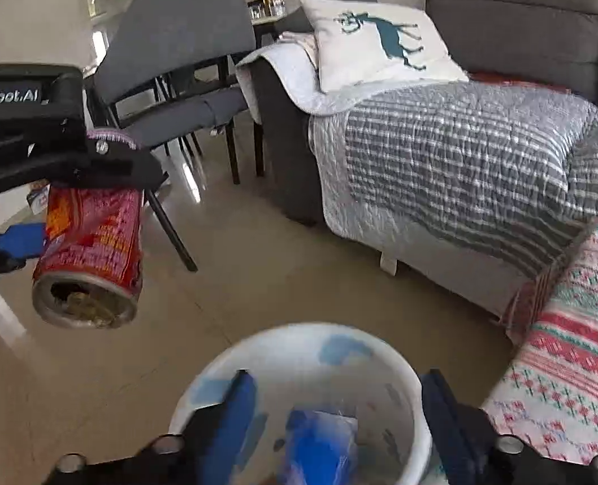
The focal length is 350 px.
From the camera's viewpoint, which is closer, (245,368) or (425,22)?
(245,368)

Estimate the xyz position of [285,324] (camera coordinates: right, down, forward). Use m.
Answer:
(-0.030, 0.171, 0.722)

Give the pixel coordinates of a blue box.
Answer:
(320, 465)

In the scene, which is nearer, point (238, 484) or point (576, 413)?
point (576, 413)

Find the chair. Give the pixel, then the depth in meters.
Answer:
(182, 47), 0.723 meters

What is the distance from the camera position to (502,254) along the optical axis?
471 mm

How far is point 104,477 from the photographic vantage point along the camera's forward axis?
59 mm

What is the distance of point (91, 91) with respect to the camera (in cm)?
80.7

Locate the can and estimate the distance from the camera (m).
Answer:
(89, 256), 0.111 m

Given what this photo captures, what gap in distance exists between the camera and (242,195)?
136.9cm

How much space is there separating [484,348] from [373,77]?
619mm

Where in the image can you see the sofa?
(594, 30)

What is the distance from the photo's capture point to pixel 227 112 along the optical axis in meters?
0.903

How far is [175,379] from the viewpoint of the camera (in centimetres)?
66.2

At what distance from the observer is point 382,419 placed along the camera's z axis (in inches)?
10.92

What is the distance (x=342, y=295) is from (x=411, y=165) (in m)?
0.326

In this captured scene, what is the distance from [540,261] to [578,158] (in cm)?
16.5

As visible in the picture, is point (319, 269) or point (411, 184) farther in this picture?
point (319, 269)

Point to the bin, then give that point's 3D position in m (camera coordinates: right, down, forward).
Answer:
(414, 465), at (0.062, 0.124, 0.158)

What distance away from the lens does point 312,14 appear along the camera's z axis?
763mm

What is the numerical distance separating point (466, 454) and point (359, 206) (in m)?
0.678

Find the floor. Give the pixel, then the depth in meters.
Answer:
[74, 375], 0.742 meters

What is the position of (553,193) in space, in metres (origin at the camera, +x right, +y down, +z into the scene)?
(0.323, -0.076, 0.363)
